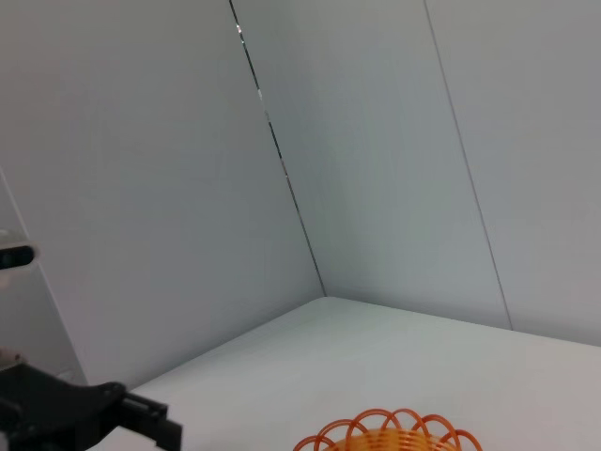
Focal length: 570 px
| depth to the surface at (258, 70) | 0.900 m |
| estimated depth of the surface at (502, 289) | 0.619 m |
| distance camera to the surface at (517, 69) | 0.505 m |
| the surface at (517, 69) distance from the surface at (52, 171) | 0.598 m |
